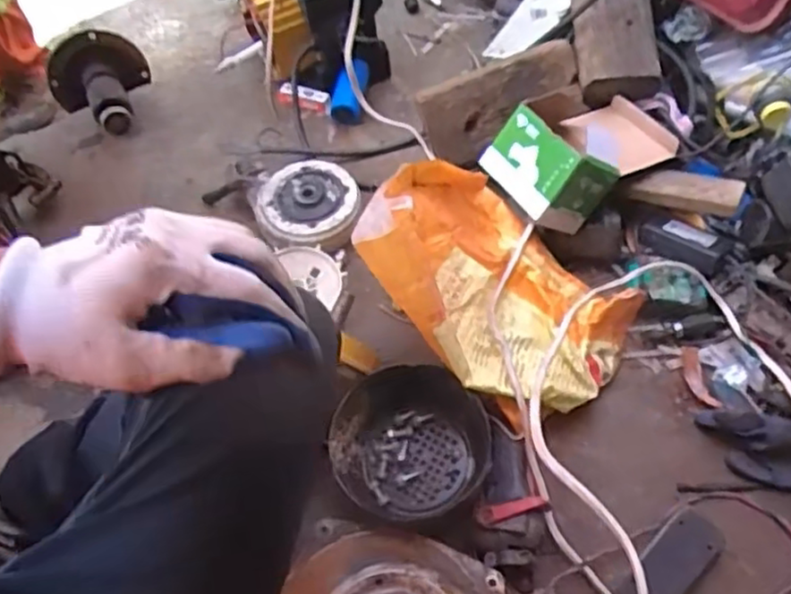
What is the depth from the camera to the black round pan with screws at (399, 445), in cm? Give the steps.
Edges: (327, 445), (491, 445)
Real size parallel to the image plane ~ 19.1 cm
Size in the image = 491 - 327 = 164 px
Focal length ~ 690 px
Depth = focal length * real size / size in the image = 690 * 19.1 / 164 = 80.4 cm
